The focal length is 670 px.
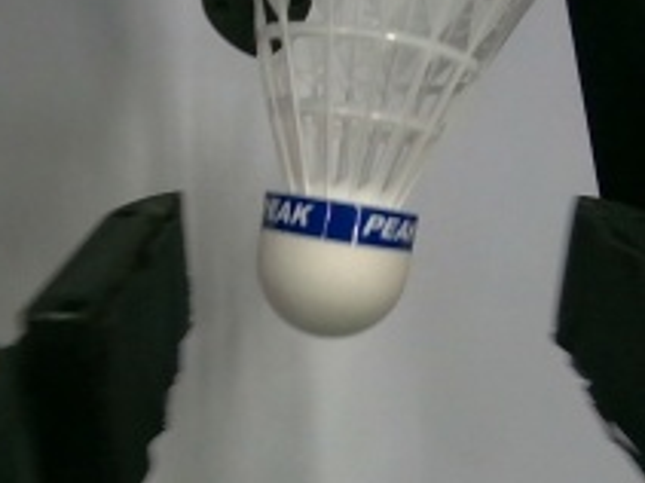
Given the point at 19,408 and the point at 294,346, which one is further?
the point at 294,346

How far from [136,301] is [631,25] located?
0.219m

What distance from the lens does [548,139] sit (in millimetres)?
233

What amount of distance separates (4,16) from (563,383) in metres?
0.223

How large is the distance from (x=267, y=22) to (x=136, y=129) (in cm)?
12.6

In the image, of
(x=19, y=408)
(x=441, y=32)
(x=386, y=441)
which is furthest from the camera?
(x=386, y=441)

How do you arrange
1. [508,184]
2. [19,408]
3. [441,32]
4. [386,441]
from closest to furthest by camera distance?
[19,408] → [441,32] → [386,441] → [508,184]

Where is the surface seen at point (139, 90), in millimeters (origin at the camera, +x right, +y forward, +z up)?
(-62, 222, 51)

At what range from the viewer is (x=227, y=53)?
0.228 meters

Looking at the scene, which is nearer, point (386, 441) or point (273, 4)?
point (273, 4)

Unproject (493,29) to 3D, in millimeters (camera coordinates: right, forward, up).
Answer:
(27, 102, 33)

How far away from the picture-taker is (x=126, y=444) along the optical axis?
73 millimetres

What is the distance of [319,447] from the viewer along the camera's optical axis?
0.671ft

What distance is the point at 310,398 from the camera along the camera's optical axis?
0.680ft

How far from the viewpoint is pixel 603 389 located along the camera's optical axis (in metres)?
0.090

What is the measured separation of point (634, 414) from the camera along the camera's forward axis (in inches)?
3.30

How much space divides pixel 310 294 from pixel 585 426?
0.151 metres

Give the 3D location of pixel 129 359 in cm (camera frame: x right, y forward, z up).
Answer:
(-2.1, 7.3, -1.3)

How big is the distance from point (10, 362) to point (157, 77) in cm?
17.4

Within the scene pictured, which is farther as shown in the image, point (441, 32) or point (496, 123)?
point (496, 123)

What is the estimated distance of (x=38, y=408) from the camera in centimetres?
6.8

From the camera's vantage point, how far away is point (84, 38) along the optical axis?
0.224 metres

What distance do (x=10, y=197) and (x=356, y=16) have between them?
0.156m
